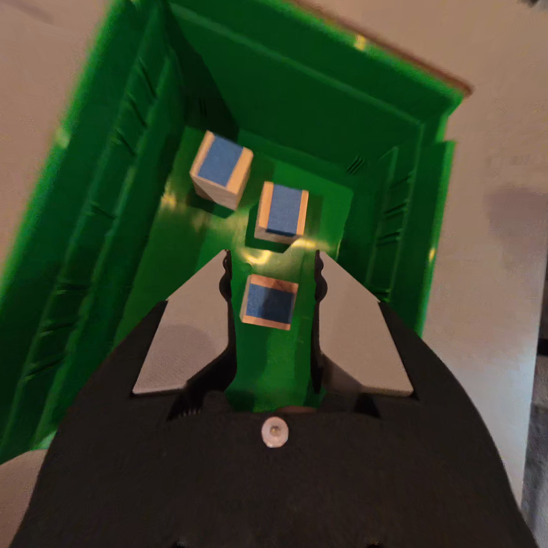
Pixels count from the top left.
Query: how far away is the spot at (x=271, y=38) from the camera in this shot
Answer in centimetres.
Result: ~15.0 centimetres.
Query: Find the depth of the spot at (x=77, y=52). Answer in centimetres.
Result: ~20.5 centimetres.
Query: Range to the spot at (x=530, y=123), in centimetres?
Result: ~30.7 centimetres.
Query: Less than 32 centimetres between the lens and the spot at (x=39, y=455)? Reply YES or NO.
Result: YES.
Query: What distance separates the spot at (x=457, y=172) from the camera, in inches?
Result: ~11.0 inches.
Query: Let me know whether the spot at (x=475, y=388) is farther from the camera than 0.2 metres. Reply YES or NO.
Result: YES.
